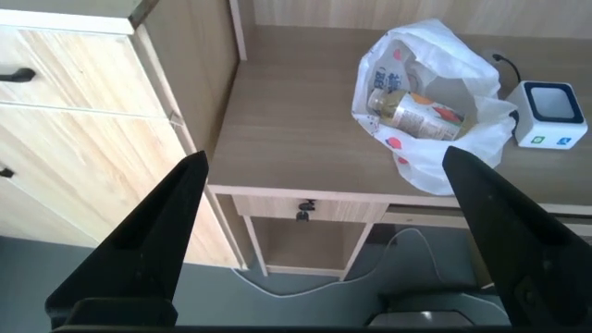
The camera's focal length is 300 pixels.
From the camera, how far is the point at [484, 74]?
Around 21 in.
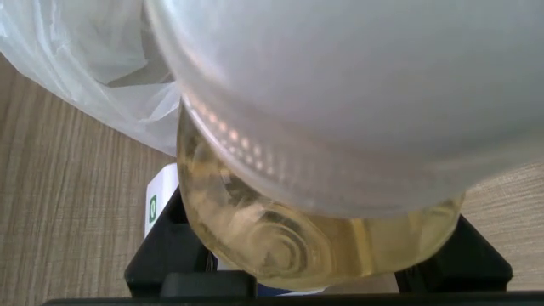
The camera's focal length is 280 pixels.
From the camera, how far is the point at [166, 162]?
Around 9 in.
